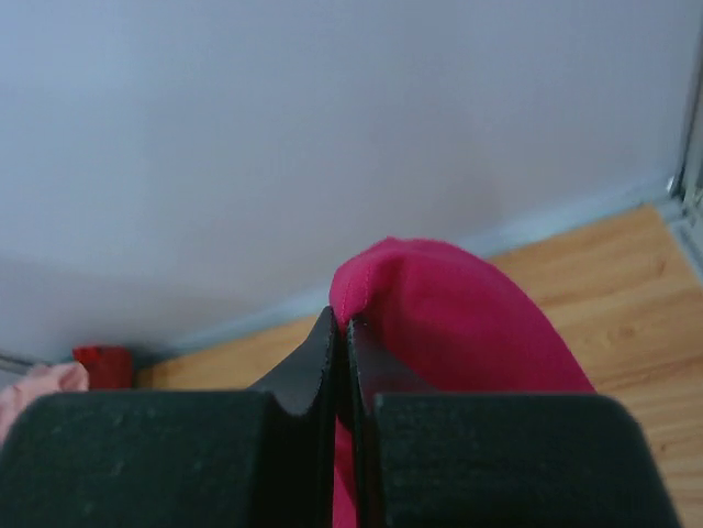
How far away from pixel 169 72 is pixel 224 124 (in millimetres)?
70

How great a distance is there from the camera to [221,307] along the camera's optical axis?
74.8cm

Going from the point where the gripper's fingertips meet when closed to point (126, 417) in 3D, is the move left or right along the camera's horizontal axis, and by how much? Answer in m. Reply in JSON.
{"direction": "left", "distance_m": 0.016}

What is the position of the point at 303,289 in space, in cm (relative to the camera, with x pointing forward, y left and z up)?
(71.7, 7.2, -4.6)

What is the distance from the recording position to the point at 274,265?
2.127 ft

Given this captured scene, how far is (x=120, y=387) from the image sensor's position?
2.467 feet

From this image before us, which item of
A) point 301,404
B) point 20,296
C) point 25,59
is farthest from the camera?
point 20,296

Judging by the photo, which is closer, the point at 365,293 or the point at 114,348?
the point at 365,293

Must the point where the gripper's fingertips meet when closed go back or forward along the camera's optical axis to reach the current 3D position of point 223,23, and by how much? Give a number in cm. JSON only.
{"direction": "forward", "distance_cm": 20.0}

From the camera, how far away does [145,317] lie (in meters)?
0.758

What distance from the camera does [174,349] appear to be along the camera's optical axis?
0.860 m

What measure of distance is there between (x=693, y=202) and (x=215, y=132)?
58.3 centimetres

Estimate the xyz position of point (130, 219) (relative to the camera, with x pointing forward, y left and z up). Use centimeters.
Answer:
(53.7, 27.5, 5.4)

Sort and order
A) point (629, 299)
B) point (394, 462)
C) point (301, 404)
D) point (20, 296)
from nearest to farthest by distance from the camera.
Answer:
point (394, 462) < point (301, 404) < point (629, 299) < point (20, 296)

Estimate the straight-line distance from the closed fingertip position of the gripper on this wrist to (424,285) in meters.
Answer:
0.032

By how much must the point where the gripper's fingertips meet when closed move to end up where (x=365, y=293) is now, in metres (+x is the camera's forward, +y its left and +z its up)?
(-0.009, -0.007, 0.010)

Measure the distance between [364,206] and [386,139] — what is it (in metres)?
0.109

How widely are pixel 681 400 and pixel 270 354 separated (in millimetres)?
561

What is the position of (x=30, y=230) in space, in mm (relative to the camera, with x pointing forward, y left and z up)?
(540, 407, 41)

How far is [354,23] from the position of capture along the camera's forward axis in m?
0.357

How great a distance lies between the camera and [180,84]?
1.279 feet

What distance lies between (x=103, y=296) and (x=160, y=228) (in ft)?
0.731

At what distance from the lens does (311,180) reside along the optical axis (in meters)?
0.507

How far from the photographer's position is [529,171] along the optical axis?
523mm

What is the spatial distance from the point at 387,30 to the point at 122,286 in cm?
54.8

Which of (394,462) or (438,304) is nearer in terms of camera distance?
(394,462)
